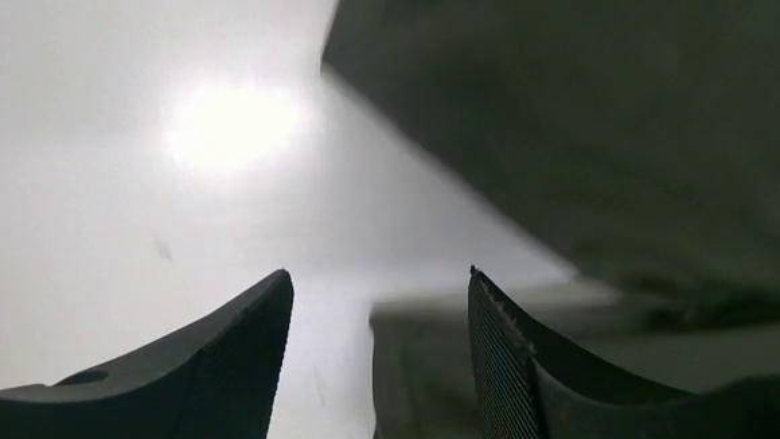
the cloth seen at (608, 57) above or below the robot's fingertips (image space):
above
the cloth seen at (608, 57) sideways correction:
98 mm right
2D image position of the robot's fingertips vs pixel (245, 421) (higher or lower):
higher
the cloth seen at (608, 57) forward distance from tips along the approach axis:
121 mm
